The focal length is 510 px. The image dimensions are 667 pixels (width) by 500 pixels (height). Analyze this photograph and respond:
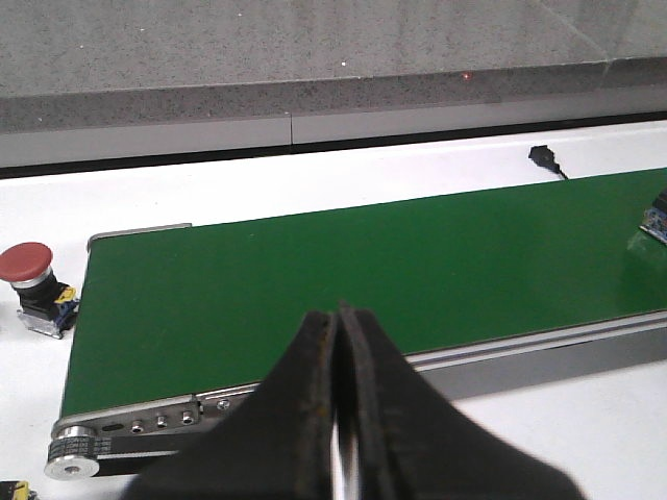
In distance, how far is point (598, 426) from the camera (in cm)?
37.0

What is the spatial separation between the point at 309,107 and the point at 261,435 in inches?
20.70

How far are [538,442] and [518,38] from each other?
18.72 inches

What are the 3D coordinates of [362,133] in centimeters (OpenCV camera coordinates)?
(3.3, -11.2, 61.6)

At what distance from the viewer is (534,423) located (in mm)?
371

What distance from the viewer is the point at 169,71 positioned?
0.546m

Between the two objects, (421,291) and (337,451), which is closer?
(337,451)

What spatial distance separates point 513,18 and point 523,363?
497 mm

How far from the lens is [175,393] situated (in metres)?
0.309

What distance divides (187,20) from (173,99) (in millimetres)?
173

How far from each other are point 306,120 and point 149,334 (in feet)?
1.066

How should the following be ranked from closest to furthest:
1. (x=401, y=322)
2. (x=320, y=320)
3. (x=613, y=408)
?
(x=320, y=320) < (x=401, y=322) < (x=613, y=408)

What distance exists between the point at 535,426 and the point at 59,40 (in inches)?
24.62

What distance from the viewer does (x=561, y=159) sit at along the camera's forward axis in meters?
0.611

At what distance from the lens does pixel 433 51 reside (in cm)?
59.8

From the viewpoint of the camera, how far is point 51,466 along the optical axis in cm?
27.7

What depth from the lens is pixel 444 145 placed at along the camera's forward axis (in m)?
0.628

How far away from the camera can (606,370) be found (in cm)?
40.3

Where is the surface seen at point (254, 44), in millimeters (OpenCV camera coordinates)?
(-93, -214, 601)

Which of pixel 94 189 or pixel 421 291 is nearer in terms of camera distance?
pixel 421 291

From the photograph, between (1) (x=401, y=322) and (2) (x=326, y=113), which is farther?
(2) (x=326, y=113)

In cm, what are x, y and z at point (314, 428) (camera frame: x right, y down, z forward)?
(-0.3, 2.7, 6.8)

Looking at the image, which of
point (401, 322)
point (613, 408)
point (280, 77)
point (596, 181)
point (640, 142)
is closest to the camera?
point (401, 322)
